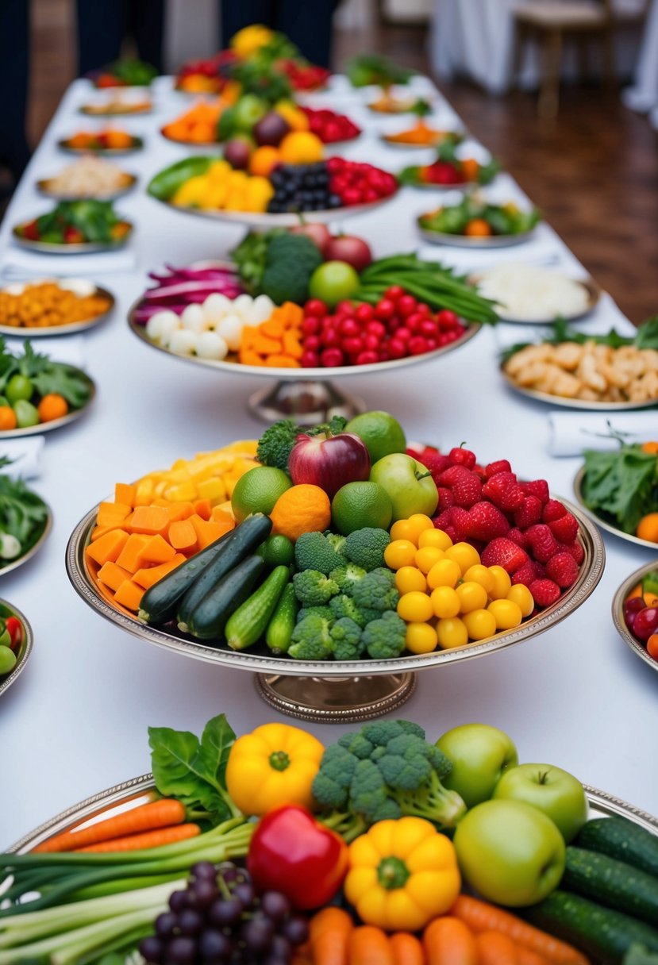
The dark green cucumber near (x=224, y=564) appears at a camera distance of 137 cm.
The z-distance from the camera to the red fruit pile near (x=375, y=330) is 183 cm.
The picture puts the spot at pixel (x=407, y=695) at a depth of 142 cm.
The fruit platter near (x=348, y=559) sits 137 cm from the camera.
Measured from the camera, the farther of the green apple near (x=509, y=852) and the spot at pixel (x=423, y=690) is the spot at pixel (x=423, y=690).
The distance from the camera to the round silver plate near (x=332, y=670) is 127 cm.
